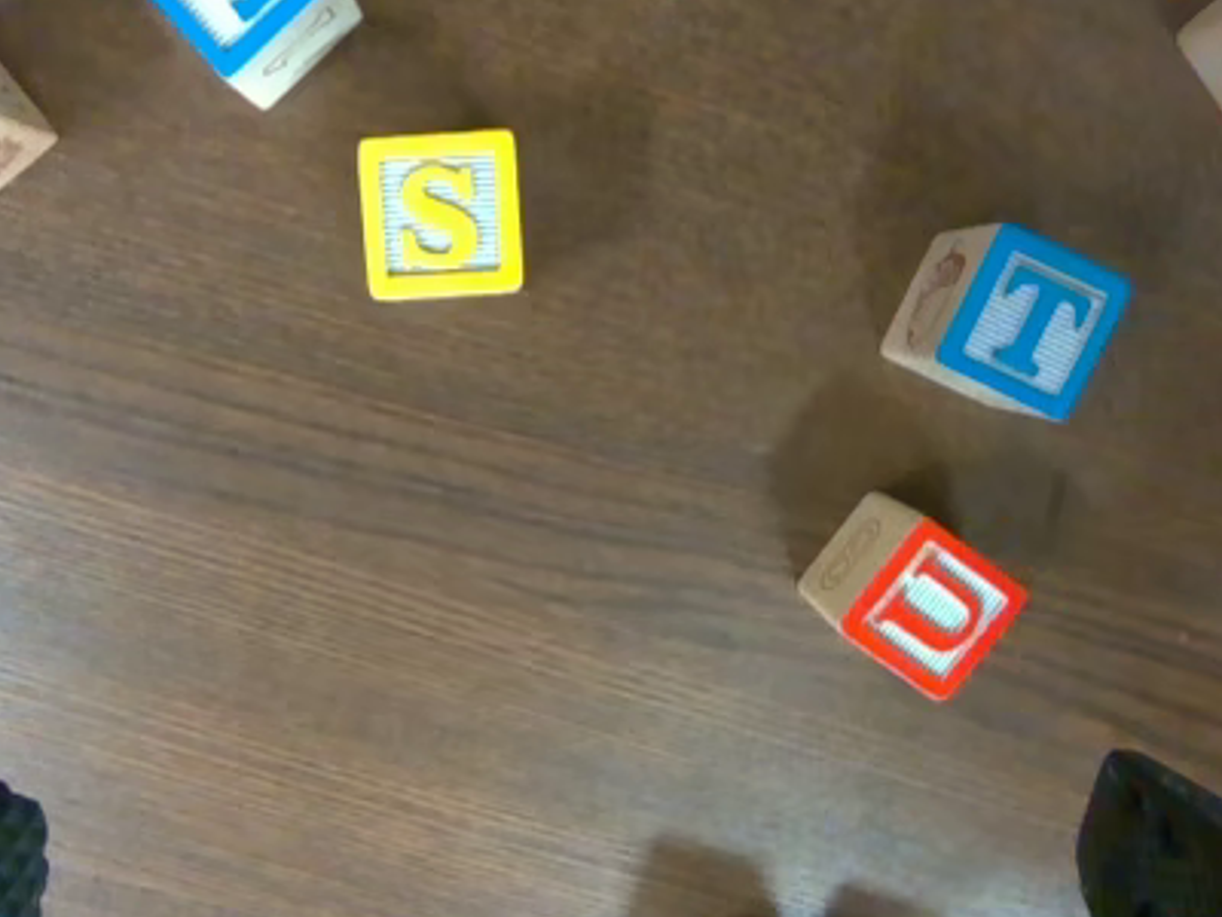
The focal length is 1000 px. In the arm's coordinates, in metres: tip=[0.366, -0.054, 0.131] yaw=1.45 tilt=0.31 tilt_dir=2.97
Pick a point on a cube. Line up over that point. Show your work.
Cube: at (1009, 313)
Spot straight below the gripper: (519, 541)
Offset right in the image ≈ 0.096 m
Offset up in the image ≈ 0.053 m
Image right, in the arm's axes = (cos(yaw), sin(yaw)) = (cos(1.45), sin(1.45)) = (0.121, 0.993)
Image up, in the arm's axes = (-sin(yaw), cos(yaw)) = (-0.993, 0.121)
Move = offset right × image right + offset up × image up = 0.096 × (0.121, 0.993) + 0.053 × (-0.993, 0.121) = (-0.041, 0.102) m
New position = tip + move = (0.366, -0.054) + (-0.041, 0.102) = (0.325, 0.048) m
Length of the move = √((-0.041)² + 0.102²) = 0.110 m
Already lined up (within 0.02 m)? 0.110 ≥ 0.02, so no
